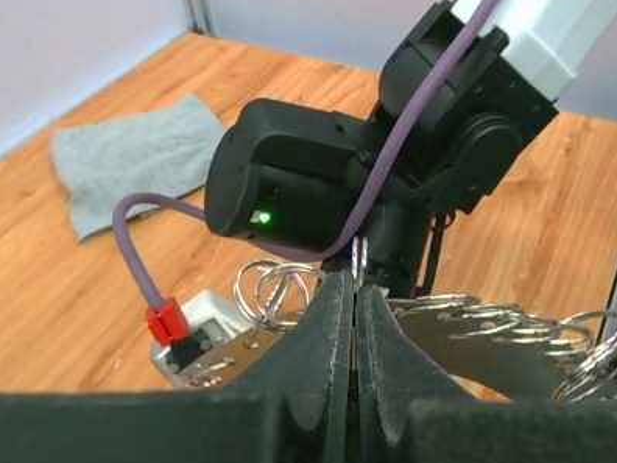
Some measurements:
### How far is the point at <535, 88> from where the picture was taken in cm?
27.8cm.

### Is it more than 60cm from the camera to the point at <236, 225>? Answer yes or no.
No.

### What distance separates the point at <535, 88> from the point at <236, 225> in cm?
15.5cm.

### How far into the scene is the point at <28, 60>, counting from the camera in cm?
80.0cm.

